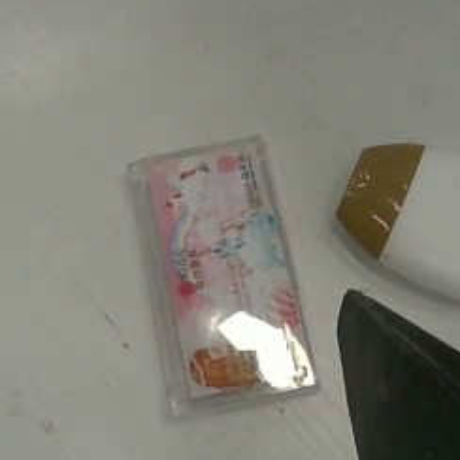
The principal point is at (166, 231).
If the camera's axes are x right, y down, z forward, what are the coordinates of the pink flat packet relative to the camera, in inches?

[0.9, 0.7, 12.4]

